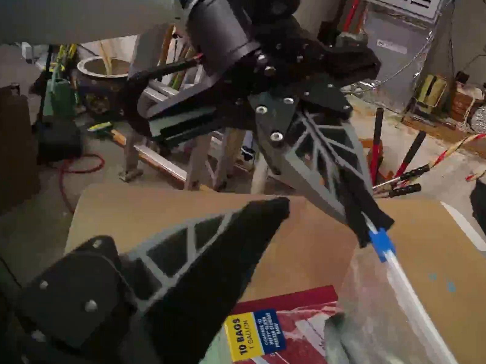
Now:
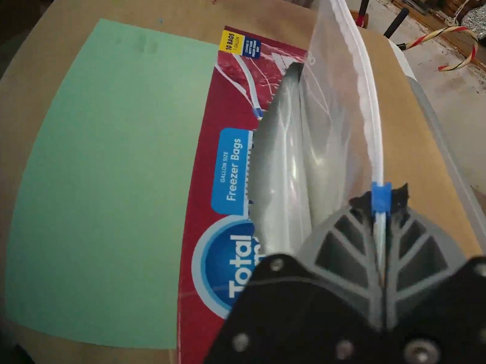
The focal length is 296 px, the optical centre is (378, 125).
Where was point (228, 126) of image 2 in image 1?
out of view
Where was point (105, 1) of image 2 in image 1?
hidden
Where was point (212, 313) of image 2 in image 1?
out of view
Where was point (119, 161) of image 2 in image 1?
out of view
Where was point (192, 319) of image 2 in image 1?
out of view
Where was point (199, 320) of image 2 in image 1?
out of view
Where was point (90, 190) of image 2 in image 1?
out of view
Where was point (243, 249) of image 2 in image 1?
out of view
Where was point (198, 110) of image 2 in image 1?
out of view
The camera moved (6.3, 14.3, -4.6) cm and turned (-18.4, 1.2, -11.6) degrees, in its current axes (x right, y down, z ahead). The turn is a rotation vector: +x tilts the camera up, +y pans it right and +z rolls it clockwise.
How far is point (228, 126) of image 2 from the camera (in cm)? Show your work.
Same point in image 1: out of view, so can't triangulate
Depth ~ 25.2 cm
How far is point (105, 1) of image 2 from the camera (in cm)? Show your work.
Same point in image 1: hidden, so can't triangulate
Depth ~ 25.3 cm
